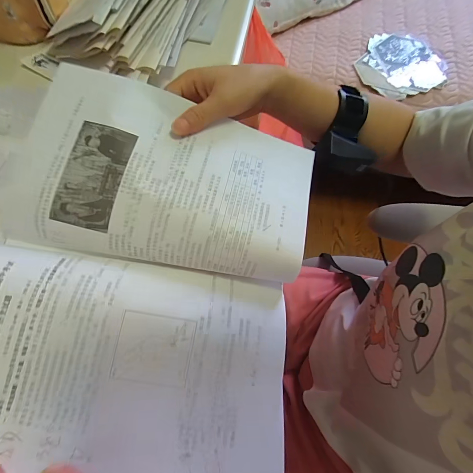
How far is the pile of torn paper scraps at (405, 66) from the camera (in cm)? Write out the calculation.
Edge pixels: (353, 66), (447, 67)
Real size ~ 26.0 cm
Apparent size = sqrt((447 - 353)**2 + (67 - 66)**2) = 94 px
Focal length ~ 290 px
Distance from the camera = focal length * real size / apparent size = 290 * 26.0 / 94 = 80.2 cm
